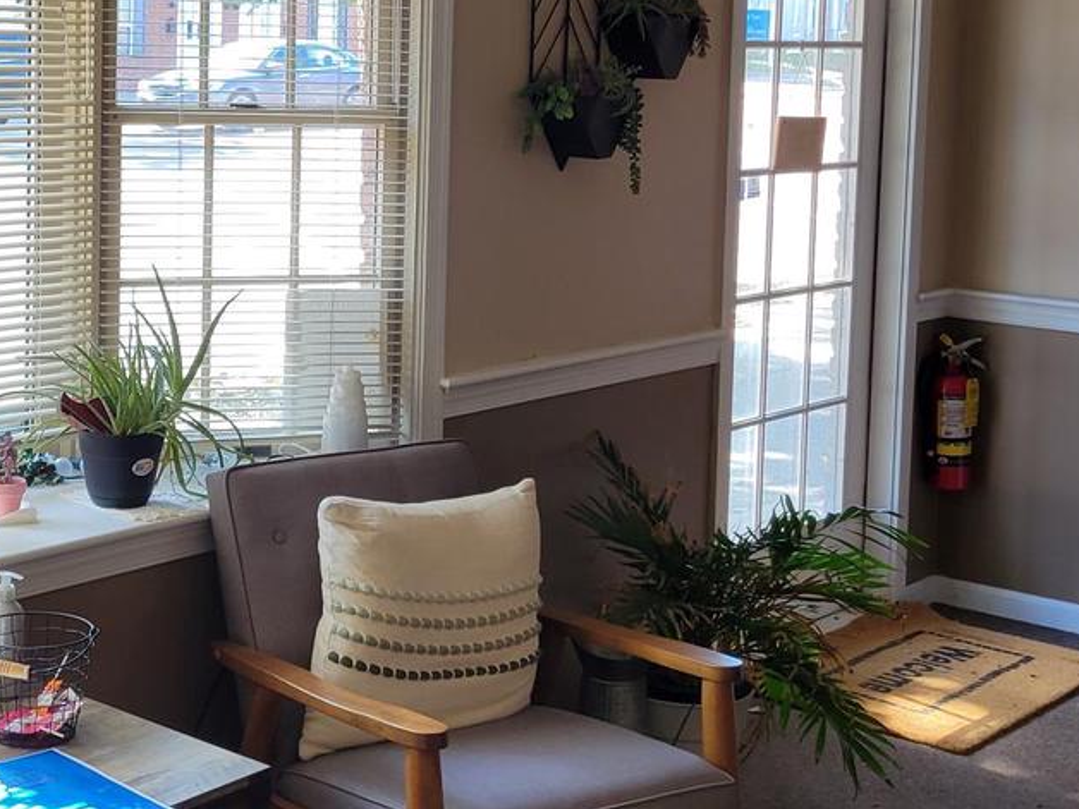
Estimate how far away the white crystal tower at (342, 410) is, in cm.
374.5
